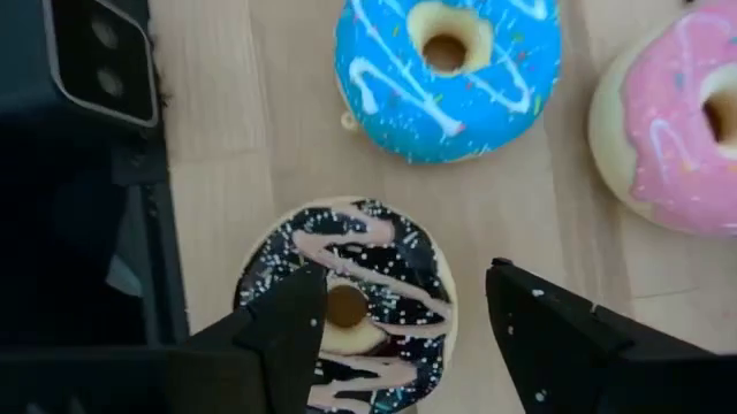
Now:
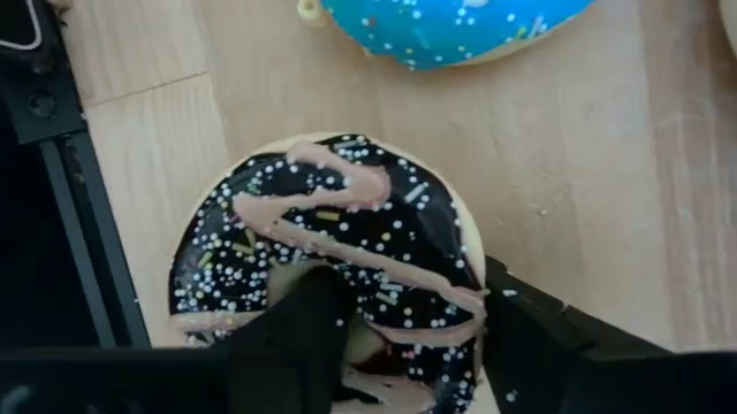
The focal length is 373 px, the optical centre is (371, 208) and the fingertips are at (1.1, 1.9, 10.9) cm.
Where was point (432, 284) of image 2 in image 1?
[418, 296]
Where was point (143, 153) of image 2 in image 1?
[209, 198]
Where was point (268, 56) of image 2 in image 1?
[311, 144]
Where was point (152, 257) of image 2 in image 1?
[204, 271]
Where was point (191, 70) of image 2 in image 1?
[254, 147]
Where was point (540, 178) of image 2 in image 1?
[487, 235]
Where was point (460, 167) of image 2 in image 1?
[435, 223]
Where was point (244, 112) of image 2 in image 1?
[289, 176]
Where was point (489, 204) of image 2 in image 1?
[454, 247]
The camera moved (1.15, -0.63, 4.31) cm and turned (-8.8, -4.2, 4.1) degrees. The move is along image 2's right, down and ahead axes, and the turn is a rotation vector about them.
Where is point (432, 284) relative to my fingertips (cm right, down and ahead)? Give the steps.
Match in image 1: (418, 296)
Lens distortion: small
Without the rotation = (418, 296) rotated by (8.8, 4.2, -4.1) degrees = (449, 233)
Disparity in y = 233 − 284 = -51 px
Pixels from centre = 233 − 208 = 25 px
Depth = (focal length × move down − pixels from centre × move ahead) / disparity = (373 × (-0.63) − 25 × 4.31) / (-51) = (-234.99 − 107.75) / (-51) = -342.74 / (-51) = 6.7 cm
Right of the camera = (x − centre x) × depth / focal length = (432 − 371) × 6.7 / 373 = 1.1 cm
Down from the camera = (y − centre y) × depth / focal length = (284 − 208) × 6.7 / 373 = 1.4 cm
Offset = (right, down, depth) − fingertips = (1.1, 1.4, 6.7) − (1.1, 1.9, 10.9) = (0.0, -0.5, -4.2) cm
Is that point where the fingertips would close? no
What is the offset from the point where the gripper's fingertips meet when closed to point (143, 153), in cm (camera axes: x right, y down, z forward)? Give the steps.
Match in image 1: (209, 198)
Lens distortion: small
Without the rotation = (209, 198) rotated by (8.8, 4.2, -4.1) degrees = (236, 152)
Disparity in x = 236 − 143 = 93 px
Pixels from centre = 236 − 371 = -135 px
Depth = (focal length × move right − pixels from centre × move ahead) / disparity = (373 × 1.15 − (-135) × 4.31) / 93 = (428.95 − (-581.85)) / 93 = 1010.8 / 93 = 10.9 cm
Right of the camera = (x − centre x) × depth / focal length = (143 − 371) × 10.9 / 373 = -6.7 cm
Down from the camera = (y − centre y) × depth / focal length = (153 − 208) × 10.9 / 373 = -1.6 cm
Offset = (right, down, depth) − fingertips = (-6.7, -1.6, 10.9) − (1.1, 1.9, 10.9) = (-7.8, -3.5, 0.0) cm
Is that point where the fingertips would close? no
